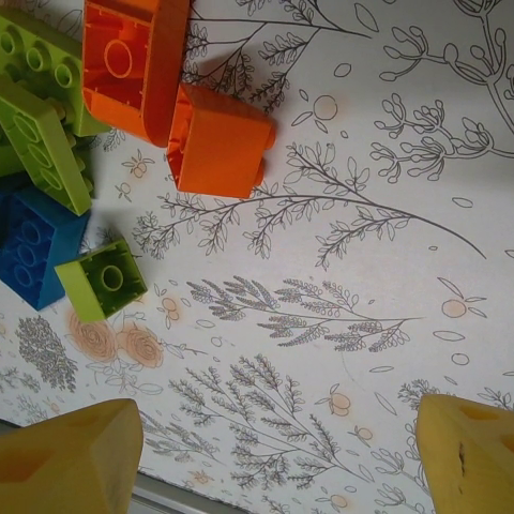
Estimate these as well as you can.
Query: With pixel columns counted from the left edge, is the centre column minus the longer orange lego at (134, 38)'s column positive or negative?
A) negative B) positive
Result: B) positive
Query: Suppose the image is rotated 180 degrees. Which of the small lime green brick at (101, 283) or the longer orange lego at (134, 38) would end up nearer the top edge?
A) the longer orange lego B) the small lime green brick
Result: B) the small lime green brick
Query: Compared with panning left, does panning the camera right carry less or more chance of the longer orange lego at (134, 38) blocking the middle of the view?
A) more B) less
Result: B) less
